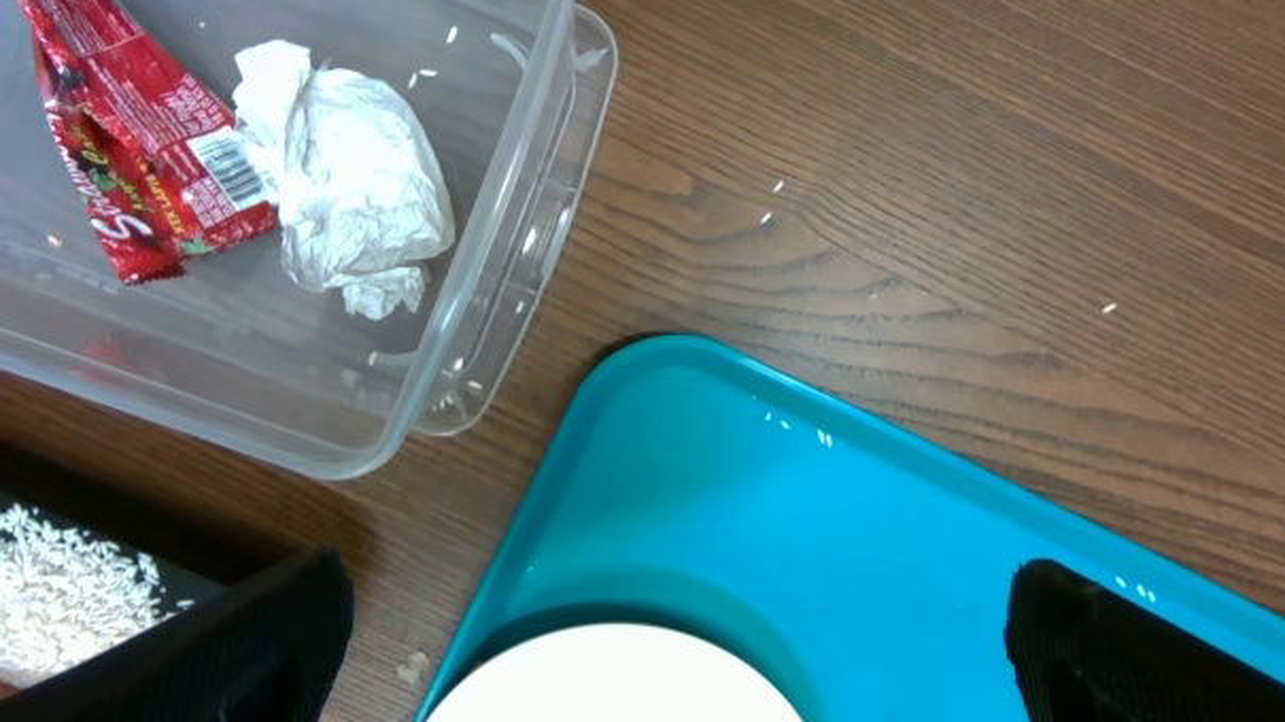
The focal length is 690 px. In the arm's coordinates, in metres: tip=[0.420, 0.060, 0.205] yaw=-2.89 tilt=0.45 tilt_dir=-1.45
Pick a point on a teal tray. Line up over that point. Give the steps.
Teal tray: pixel (744, 517)
Going straight down, the gripper lands at: (649, 412)
Offset right in the picture ≈ 0.043 m
Offset up in the picture ≈ -0.046 m
Picture right, in the arm's axes = (cos(yaw), sin(yaw)) = (cos(-2.89), sin(-2.89)) = (-0.969, -0.249)
Picture up, in the arm's axes = (-sin(yaw), cos(yaw)) = (0.249, -0.969)
Move = offset right · picture right + offset up · picture up = 0.043 · (-0.969, -0.249) + (-0.046) · (0.249, -0.969) = (-0.053, 0.034) m
New position = tip + move = (0.420, 0.060) + (-0.053, 0.034) = (0.367, 0.094) m
Length of the move = √((-0.053)² + 0.034²) = 0.063 m
Lined up to begin with (within 0.02 m)? 0.063 ≥ 0.02, so no
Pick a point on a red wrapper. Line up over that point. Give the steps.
Red wrapper: pixel (143, 128)
Going straight down, the gripper lands at: (649, 412)
Offset right in the picture ≈ -0.180 m
Offset up in the picture ≈ 0.104 m
Picture right, in the arm's axes = (cos(yaw), sin(yaw)) = (cos(-2.89), sin(-2.89)) = (-0.969, -0.249)
Picture up, in the arm's axes = (-sin(yaw), cos(yaw)) = (0.249, -0.969)
Move = offset right · picture right + offset up · picture up = -0.180 · (-0.969, -0.249) + 0.104 · (0.249, -0.969) = (0.200, -0.056) m
New position = tip + move = (0.420, 0.060) + (0.200, -0.056) = (0.620, 0.004) m
Length of the move = √(0.200² + (-0.056)²) = 0.208 m
Lined up to begin with (within 0.02 m)? 0.208 ≥ 0.02, so no
